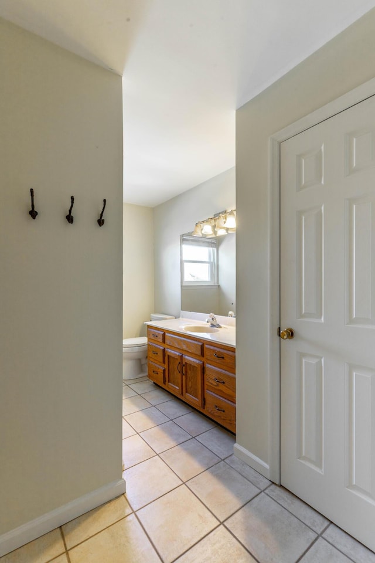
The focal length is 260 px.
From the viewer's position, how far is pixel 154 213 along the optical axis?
402 cm

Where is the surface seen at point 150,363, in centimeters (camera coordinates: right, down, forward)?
(-43, 97, 304)

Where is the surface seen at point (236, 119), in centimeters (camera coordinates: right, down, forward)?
(35, -114, 180)

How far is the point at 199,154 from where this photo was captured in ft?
7.98

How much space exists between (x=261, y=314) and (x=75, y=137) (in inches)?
57.7

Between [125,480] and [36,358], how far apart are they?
0.99 m

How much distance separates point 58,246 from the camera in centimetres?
131

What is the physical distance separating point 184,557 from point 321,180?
1.90m

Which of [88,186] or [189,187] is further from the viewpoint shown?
[189,187]

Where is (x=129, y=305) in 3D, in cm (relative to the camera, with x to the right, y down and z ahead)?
(-86, 35, 381)

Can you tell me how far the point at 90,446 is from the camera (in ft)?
4.60

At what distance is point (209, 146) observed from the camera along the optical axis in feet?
7.52

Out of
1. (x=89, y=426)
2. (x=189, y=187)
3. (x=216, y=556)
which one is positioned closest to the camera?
(x=216, y=556)

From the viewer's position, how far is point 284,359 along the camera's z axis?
4.99 ft

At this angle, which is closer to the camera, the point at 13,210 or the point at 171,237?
the point at 13,210

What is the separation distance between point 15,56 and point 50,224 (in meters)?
0.78

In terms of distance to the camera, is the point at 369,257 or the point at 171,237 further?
the point at 171,237

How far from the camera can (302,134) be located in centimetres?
141

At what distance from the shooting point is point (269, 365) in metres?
1.58

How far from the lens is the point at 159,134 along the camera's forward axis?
2.10 metres

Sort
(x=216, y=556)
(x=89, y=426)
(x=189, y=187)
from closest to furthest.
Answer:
(x=216, y=556), (x=89, y=426), (x=189, y=187)

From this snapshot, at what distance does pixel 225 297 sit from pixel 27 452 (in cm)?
208

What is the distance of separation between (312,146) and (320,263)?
621 mm
